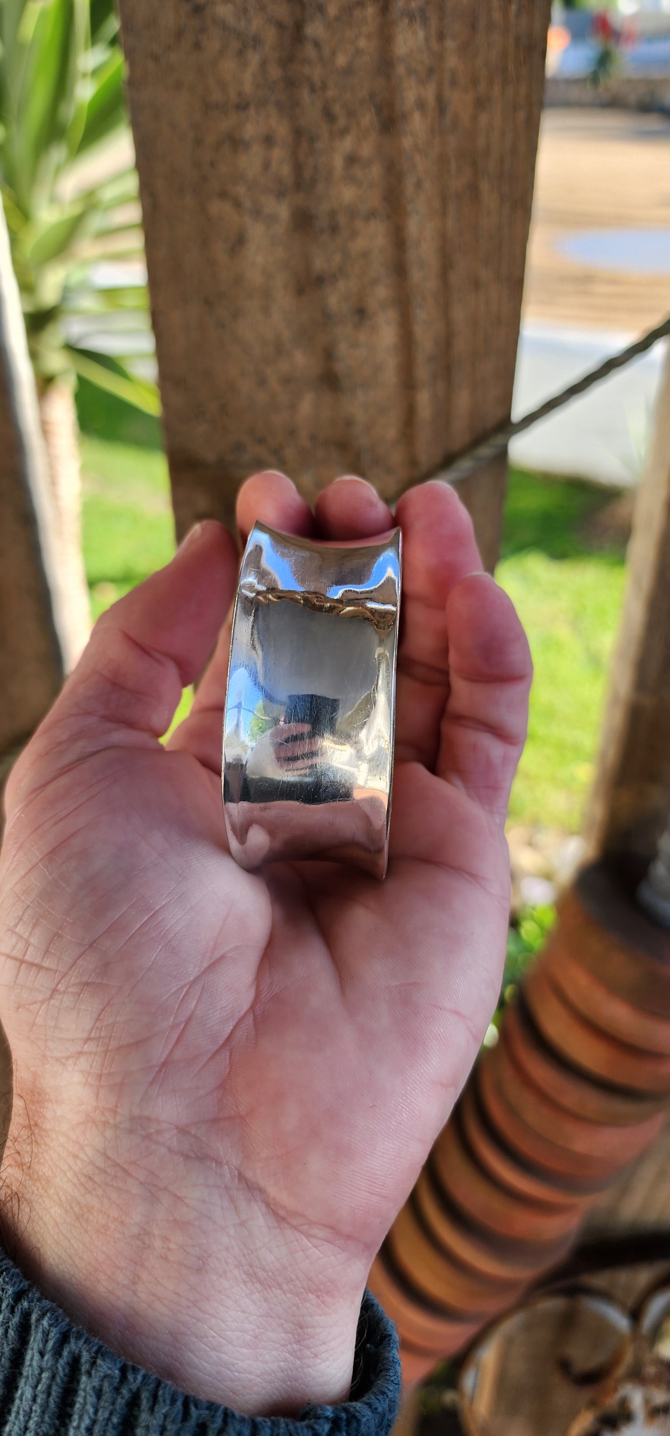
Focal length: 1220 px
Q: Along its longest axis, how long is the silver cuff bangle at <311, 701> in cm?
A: roughly 6.2 cm
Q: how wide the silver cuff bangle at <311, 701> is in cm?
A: roughly 3.3 cm
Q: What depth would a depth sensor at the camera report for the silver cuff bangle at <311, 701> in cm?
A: roughly 24.2 cm
